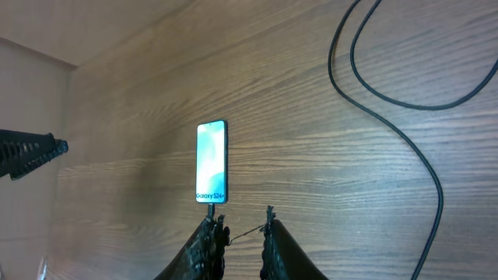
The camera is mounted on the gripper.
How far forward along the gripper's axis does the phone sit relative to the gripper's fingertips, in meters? The phone: 0.336 m.
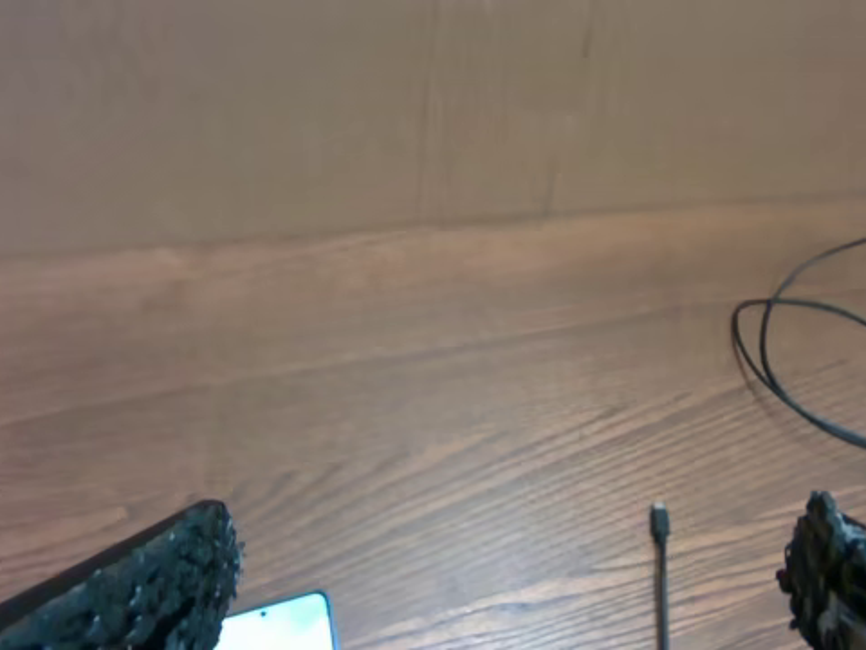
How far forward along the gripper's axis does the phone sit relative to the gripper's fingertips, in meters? The phone: 0.165 m.
